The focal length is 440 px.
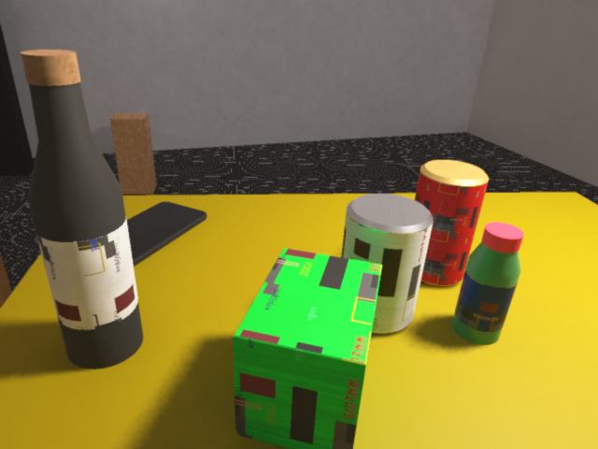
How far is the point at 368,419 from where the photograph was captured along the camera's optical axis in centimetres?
32.1

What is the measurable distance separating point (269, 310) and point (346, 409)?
0.076 metres

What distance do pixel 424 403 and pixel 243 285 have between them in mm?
209

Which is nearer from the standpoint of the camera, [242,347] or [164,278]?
[242,347]

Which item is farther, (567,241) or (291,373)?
(567,241)

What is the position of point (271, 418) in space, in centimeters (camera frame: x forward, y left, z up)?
(28.7, 1.8, -12.5)

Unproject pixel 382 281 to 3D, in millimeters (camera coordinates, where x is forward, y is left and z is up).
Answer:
(373, -70, -47)

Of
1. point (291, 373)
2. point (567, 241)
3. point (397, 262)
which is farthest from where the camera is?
point (567, 241)

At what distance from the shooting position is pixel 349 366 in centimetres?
25.2

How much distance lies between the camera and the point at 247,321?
0.904ft

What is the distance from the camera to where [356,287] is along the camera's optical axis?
1.028ft

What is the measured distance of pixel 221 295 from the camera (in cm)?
44.4

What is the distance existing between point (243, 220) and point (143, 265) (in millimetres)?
152

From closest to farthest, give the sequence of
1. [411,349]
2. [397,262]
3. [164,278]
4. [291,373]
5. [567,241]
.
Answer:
[291,373], [397,262], [411,349], [164,278], [567,241]

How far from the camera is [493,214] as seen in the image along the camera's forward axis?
0.645 meters

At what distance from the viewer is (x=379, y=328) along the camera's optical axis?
0.395 meters

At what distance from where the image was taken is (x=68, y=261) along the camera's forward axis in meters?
0.305

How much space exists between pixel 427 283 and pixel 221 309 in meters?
0.216

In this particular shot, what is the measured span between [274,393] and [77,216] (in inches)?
6.74

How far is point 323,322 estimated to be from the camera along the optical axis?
27.8 cm

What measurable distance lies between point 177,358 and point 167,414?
0.180 feet

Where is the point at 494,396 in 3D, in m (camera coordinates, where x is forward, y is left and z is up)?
(0.345, -0.152, -0.133)

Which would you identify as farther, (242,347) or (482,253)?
(482,253)
